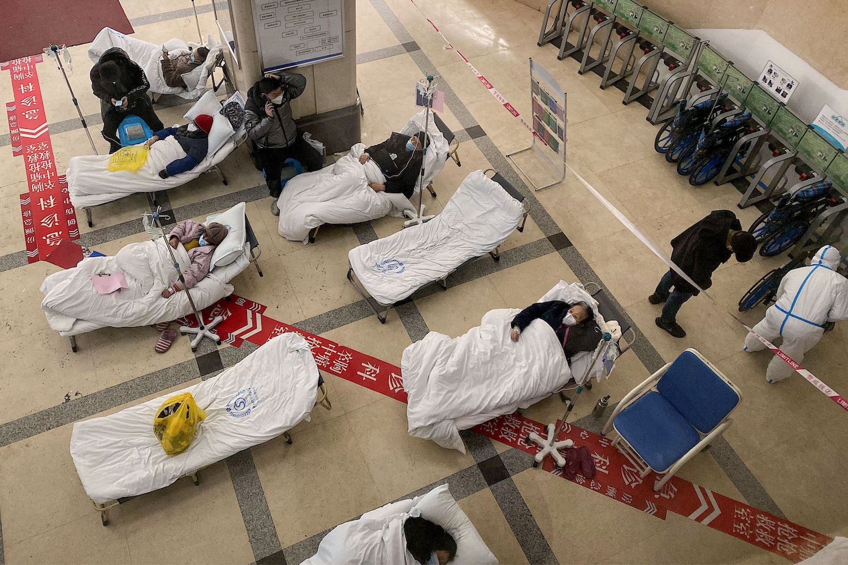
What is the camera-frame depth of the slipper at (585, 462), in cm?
486.3
